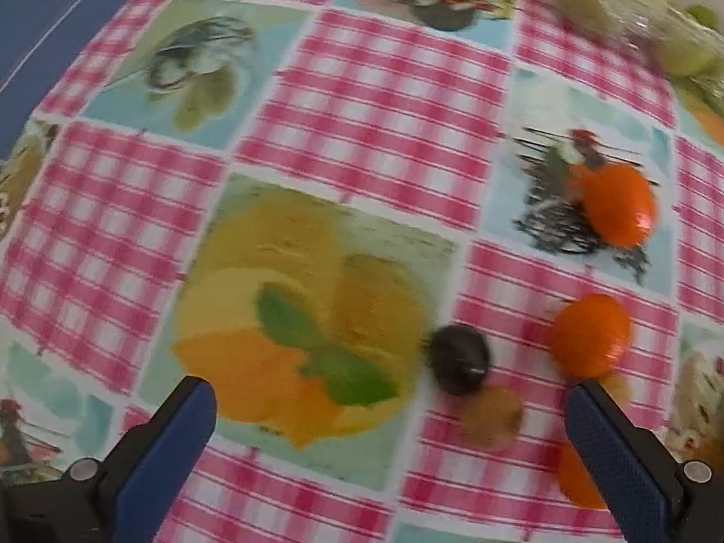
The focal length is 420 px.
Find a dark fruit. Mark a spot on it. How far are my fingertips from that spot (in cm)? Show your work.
Where the fingertips would meet: at (386, 365), depth ≈ 13.1 cm
Dark fruit: at (457, 351), depth ≈ 14.9 cm
Forward = object depth − fingertip depth = 14.9 − 13.1 = 1.8 cm
Right of the fingertips ≈ 2.6 cm
Down from the fingertips ≈ 0.0 cm
Distance = √(forward² + right² + down²) = √(1.8² + 2.6² + 0.0²) = 3.2 cm
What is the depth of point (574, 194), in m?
0.203
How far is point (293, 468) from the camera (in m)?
0.150
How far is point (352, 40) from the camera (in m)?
0.225
